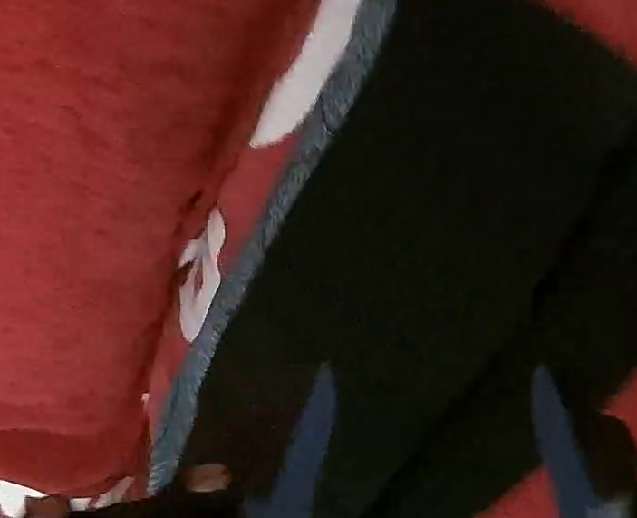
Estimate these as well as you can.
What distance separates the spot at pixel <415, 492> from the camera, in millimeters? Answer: Around 207 mm.
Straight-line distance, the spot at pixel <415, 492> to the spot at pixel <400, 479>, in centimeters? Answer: Around 0.9 cm.
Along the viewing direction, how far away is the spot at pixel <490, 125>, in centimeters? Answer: Around 16.9 cm.
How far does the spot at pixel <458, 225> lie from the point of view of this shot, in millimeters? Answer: Around 180 mm.
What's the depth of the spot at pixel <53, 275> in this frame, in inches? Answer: Around 14.0 in.
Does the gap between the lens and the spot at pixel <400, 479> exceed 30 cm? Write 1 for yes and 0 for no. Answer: 0
